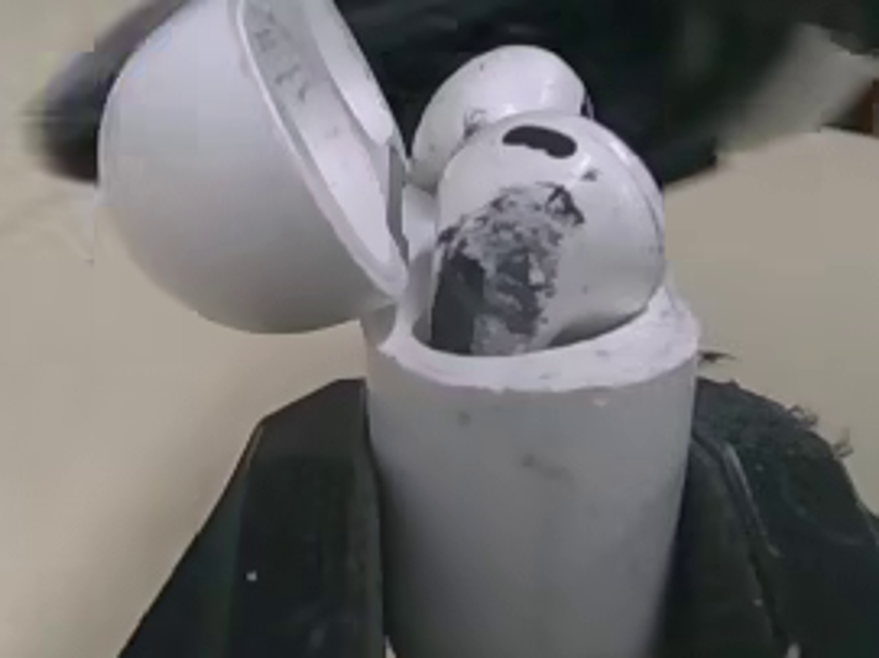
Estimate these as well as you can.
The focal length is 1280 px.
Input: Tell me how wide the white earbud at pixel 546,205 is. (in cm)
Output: 1.3 cm
